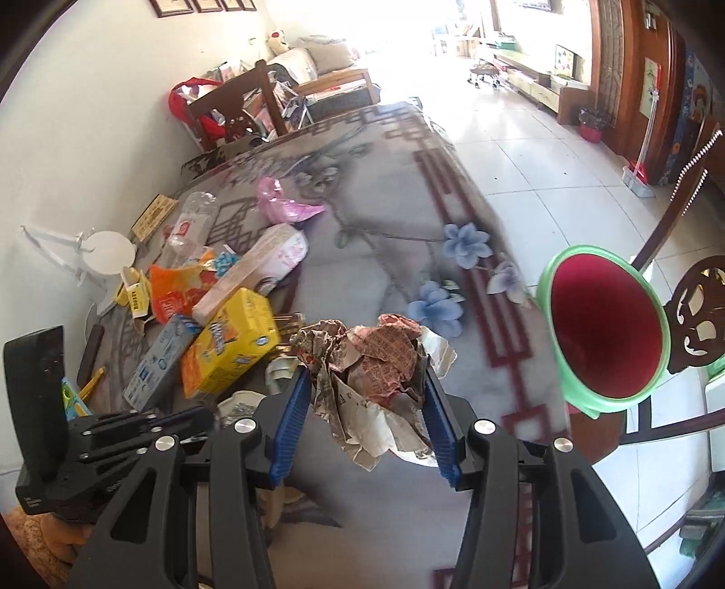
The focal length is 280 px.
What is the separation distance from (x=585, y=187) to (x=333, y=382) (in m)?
1.874

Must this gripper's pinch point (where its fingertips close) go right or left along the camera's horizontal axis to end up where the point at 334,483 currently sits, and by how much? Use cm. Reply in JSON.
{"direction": "left", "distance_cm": 2.6}

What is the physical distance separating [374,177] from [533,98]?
276.2cm

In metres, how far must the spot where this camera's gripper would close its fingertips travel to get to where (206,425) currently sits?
0.137

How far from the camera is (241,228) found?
426mm

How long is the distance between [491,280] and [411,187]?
0.592ft

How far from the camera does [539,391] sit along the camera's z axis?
197mm

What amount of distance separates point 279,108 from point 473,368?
104.9 centimetres

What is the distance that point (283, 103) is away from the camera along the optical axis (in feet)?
4.603

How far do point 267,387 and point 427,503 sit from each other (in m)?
0.191

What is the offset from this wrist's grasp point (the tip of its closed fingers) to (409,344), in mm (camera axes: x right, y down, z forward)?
(19, -20, -11)

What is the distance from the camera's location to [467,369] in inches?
8.96

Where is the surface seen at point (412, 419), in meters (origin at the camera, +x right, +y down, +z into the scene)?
(0.021, 0.049, 0.112)

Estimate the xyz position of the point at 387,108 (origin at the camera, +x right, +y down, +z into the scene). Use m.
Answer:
(0.056, -0.452, 0.522)

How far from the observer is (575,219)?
1.100m

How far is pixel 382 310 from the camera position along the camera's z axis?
27.9cm

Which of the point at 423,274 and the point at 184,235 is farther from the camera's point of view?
the point at 184,235

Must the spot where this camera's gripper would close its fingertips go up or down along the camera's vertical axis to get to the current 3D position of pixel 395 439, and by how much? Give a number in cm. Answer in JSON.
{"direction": "down", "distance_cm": 2.1}

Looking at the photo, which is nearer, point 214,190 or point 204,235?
point 204,235

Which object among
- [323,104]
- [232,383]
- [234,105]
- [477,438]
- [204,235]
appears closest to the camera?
[477,438]

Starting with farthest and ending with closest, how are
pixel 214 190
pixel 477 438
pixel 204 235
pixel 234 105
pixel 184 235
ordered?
pixel 234 105, pixel 214 190, pixel 204 235, pixel 184 235, pixel 477 438

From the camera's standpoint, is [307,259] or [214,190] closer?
[307,259]

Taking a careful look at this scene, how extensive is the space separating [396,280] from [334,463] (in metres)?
0.191

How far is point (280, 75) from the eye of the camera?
4.591 feet

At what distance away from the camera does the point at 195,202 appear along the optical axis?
340mm

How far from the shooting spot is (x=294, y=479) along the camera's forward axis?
0.218 metres

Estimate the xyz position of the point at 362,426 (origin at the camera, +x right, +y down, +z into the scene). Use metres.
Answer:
(0.000, 0.052, 0.112)
